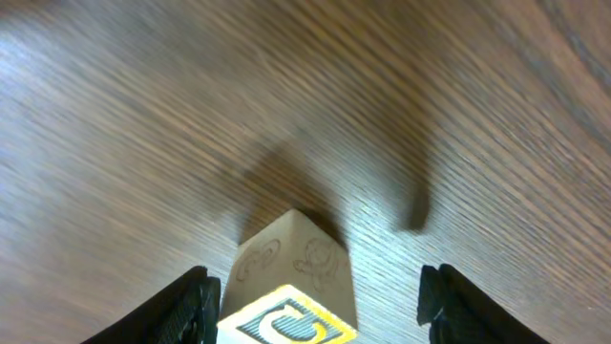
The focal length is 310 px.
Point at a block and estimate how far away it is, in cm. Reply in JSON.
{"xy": [289, 291], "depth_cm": 7.9}
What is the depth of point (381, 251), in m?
0.110
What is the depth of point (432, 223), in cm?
10.2
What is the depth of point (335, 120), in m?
0.085
